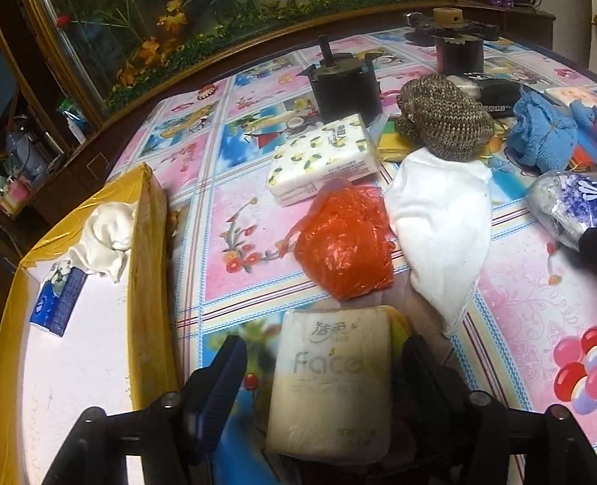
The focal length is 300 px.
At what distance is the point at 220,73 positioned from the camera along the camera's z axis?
1110 mm

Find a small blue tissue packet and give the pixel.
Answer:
(58, 306)

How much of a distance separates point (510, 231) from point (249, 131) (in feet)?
0.93

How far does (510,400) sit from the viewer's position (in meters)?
0.09

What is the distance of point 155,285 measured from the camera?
0.562 ft

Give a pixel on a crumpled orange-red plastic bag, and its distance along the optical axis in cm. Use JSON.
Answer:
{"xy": [348, 246], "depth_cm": 13.4}

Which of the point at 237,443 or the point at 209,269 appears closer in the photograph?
the point at 237,443

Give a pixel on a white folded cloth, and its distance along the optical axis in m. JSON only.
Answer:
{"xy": [441, 227], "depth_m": 0.130}

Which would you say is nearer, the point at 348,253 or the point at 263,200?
the point at 348,253

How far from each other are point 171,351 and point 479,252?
0.17m

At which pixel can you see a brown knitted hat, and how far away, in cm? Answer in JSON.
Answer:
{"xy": [446, 117], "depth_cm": 13.3}

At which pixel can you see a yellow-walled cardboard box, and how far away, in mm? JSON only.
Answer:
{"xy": [151, 246], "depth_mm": 191}

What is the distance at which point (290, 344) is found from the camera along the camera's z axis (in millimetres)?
119

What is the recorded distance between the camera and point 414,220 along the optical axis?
0.464 feet

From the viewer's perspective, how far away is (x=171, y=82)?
1.09 metres

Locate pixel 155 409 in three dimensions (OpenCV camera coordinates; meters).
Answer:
(-0.042, 0.046, 0.067)

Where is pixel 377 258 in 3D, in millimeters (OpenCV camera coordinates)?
(37, 7, 135)

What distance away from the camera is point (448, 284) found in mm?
116

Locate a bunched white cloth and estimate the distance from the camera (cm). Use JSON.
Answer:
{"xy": [104, 239], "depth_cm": 22.1}

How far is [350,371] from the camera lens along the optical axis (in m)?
0.10

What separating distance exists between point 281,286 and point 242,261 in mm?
38

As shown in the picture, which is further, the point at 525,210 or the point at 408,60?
the point at 408,60

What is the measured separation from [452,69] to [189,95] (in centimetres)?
53.3
